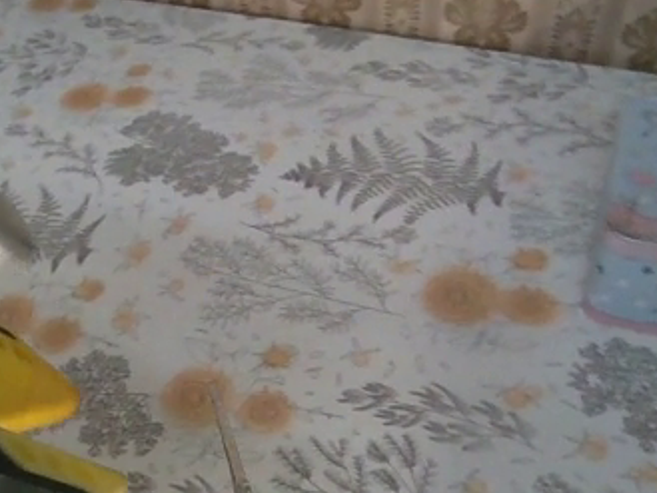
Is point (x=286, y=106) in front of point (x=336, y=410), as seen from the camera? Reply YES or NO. NO.
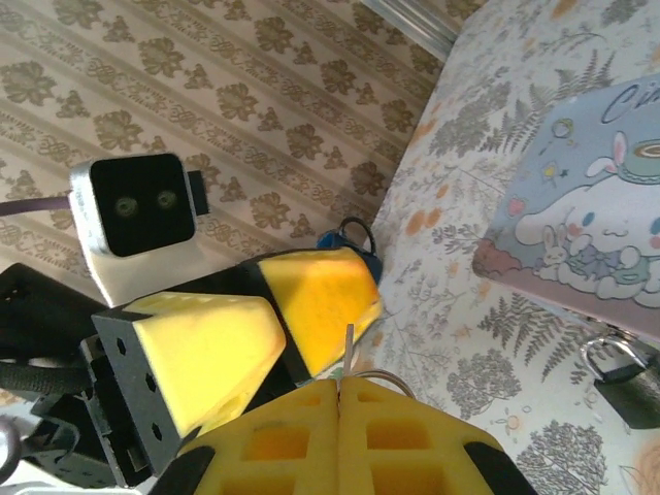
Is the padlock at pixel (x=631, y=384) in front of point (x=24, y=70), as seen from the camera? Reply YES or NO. YES.
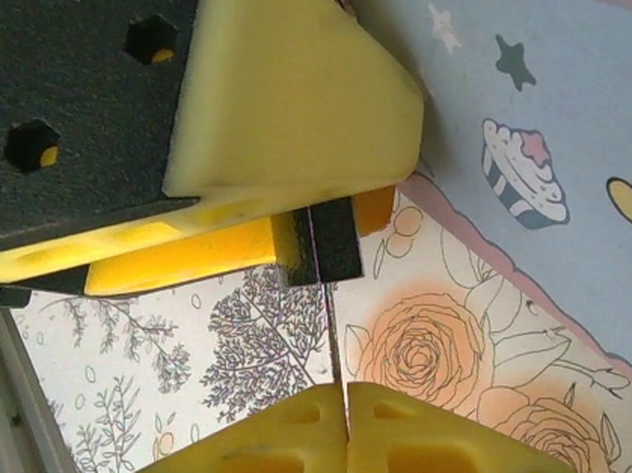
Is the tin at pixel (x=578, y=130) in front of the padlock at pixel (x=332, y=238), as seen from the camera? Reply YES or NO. YES.
